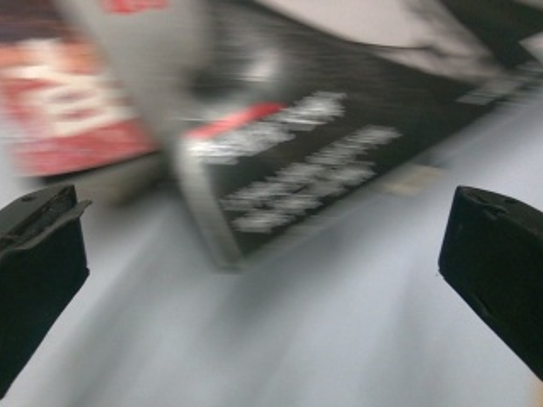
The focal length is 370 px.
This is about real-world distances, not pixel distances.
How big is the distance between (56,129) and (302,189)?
7.3 centimetres

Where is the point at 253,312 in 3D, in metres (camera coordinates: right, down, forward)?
(-0.006, 0.036, 0.122)

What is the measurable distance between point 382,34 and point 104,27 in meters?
0.101

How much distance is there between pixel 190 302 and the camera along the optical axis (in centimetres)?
11.8

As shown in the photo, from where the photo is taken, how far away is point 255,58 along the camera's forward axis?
0.410 feet

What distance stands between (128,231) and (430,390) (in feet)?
0.372

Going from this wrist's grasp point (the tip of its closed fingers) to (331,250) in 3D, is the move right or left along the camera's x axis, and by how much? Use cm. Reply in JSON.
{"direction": "right", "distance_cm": 2.2}

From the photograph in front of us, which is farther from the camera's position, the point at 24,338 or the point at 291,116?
the point at 291,116

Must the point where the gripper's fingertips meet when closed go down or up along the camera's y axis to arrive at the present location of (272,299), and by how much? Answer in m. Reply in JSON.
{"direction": "down", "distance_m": 0.026}

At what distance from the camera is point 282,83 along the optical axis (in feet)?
0.405

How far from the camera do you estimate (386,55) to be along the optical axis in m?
0.139

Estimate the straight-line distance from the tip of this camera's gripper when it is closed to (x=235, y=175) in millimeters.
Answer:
19

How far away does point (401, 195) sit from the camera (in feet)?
0.505

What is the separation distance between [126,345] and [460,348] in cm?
11.2

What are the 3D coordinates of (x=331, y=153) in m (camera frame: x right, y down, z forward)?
(0.018, -0.016, 0.117)

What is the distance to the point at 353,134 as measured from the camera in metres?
0.122

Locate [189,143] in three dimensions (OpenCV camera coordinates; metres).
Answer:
(-0.025, -0.018, 0.107)

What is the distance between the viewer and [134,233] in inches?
4.86

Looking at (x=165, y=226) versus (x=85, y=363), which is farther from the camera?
(x=165, y=226)

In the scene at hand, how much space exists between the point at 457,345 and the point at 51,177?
0.138 m

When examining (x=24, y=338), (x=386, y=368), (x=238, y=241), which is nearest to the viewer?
(x=24, y=338)

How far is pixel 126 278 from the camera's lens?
0.383 feet

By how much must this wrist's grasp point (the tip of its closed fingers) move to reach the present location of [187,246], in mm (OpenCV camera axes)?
(-29, 9, 13)

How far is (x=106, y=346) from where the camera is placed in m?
0.107

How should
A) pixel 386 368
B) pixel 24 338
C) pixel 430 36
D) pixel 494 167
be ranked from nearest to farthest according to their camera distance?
1. pixel 24 338
2. pixel 386 368
3. pixel 430 36
4. pixel 494 167
